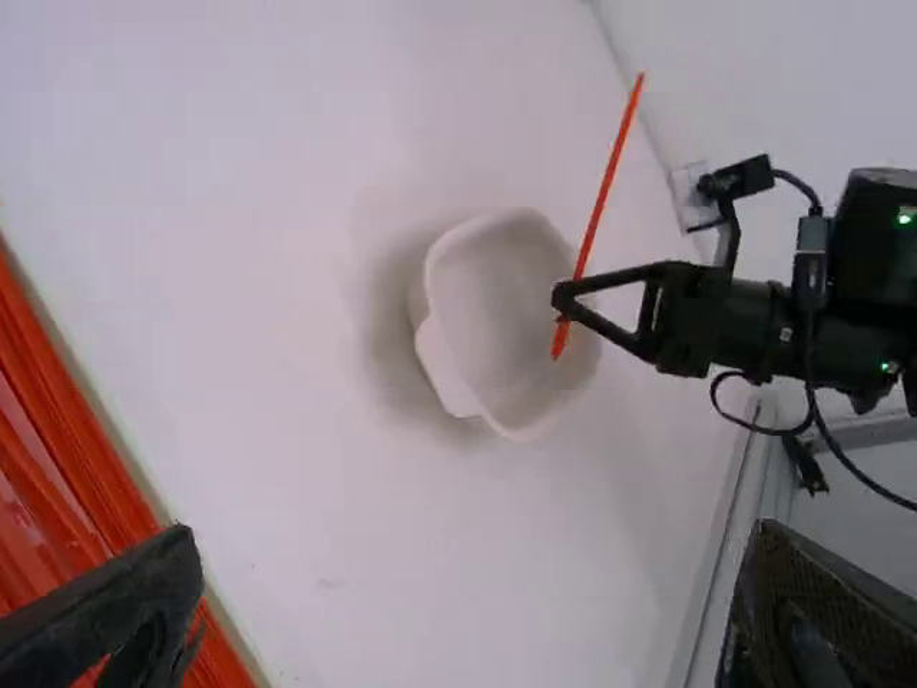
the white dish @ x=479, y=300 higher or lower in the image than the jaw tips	higher
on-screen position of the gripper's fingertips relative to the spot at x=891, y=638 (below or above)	above
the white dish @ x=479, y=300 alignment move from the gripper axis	0.6 centimetres to the right, 8.2 centimetres down
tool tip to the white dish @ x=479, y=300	34.0 centimetres
